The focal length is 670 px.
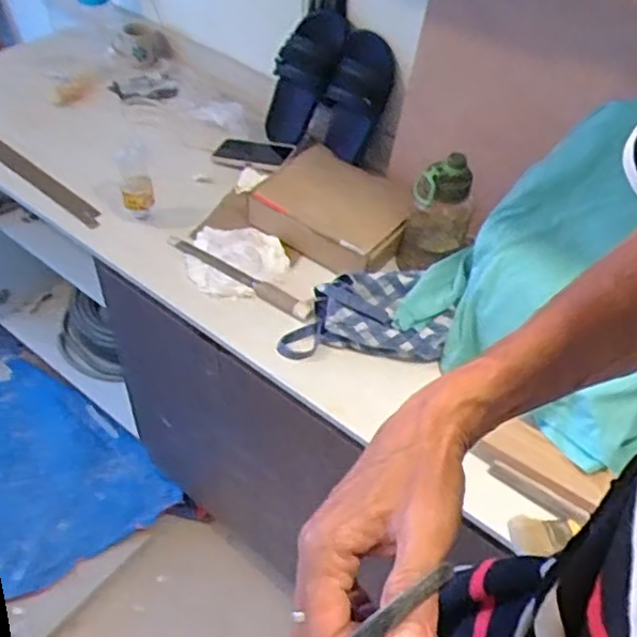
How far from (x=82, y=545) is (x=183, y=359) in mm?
860

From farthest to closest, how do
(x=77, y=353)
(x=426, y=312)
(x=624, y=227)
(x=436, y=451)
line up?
(x=77, y=353)
(x=426, y=312)
(x=624, y=227)
(x=436, y=451)

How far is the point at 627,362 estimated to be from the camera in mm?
377

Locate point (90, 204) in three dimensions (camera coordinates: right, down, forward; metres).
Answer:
(-0.460, -0.230, 1.351)

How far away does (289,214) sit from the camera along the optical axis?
4.115 feet

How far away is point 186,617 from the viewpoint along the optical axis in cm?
172.4

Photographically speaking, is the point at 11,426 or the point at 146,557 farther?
the point at 11,426

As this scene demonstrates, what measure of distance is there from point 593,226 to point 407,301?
0.992 ft

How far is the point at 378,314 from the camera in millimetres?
1076

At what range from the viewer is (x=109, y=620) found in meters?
1.712

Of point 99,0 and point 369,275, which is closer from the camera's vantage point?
point 369,275

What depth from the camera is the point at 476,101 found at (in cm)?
135.0

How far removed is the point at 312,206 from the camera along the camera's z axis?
4.168ft

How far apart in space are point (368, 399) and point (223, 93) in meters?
0.987

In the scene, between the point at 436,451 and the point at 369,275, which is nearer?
the point at 436,451

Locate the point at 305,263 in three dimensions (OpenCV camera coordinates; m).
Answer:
(-0.025, -0.105, 1.272)

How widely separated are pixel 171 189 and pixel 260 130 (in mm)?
299

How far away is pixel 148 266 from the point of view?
1.204 metres

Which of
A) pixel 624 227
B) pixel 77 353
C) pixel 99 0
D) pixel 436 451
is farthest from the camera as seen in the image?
pixel 77 353

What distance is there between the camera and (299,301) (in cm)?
117.6

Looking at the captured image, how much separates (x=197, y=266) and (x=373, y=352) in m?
0.370

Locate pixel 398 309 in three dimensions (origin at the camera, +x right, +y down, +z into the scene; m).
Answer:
(0.130, -0.015, 1.090)

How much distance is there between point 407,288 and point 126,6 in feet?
4.333
